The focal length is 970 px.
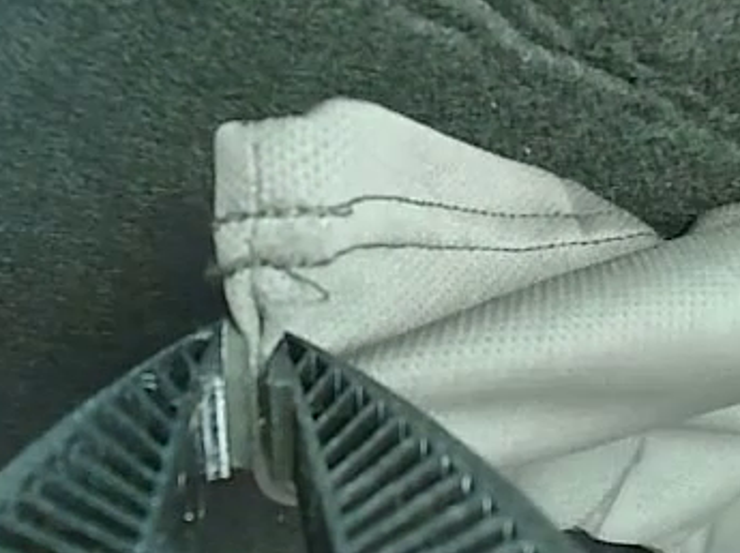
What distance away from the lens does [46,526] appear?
95 millimetres

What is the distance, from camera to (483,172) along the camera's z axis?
187 mm

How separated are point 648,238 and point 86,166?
0.387 ft

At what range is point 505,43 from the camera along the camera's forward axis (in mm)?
192

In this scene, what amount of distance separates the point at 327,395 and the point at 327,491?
0.022 m

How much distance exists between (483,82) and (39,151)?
89mm

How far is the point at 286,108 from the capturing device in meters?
0.190

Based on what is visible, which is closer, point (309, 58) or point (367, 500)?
point (367, 500)

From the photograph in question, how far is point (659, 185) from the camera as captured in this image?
210 millimetres

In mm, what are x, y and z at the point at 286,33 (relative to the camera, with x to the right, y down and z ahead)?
(-16, -47, 184)

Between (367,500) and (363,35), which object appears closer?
(367,500)

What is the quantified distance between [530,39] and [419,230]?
49 millimetres

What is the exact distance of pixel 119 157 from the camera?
189 millimetres

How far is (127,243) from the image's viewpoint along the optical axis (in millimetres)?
197

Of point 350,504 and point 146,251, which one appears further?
point 146,251

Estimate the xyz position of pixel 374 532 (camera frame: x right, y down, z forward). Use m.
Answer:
(0.000, 0.025, 0.097)

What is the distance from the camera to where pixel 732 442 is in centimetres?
21.1

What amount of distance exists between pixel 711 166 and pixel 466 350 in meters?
0.078

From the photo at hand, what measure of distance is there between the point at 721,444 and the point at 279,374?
0.121 metres

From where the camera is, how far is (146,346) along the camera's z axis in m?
0.207

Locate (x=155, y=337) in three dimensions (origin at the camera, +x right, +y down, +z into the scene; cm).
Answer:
(-4.6, 1.3, 20.6)
